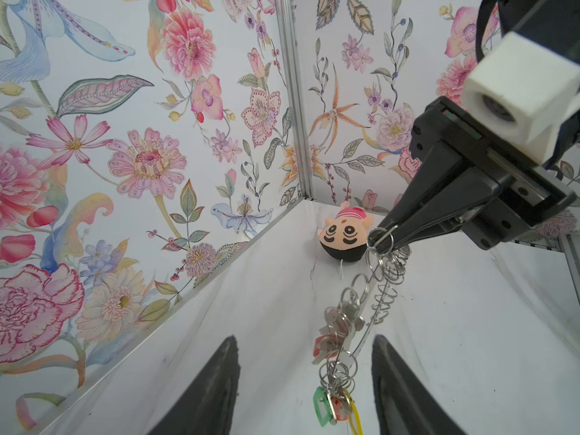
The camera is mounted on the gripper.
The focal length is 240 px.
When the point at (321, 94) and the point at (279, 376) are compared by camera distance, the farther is the point at (321, 94).
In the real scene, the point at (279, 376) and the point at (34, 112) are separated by 54 centimeters, point to point.
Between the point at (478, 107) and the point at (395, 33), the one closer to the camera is the point at (478, 107).
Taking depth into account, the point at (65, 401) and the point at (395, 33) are 99 centimeters apart.
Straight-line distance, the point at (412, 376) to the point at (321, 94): 81 centimeters.
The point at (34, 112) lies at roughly 39 centimeters from the camera.
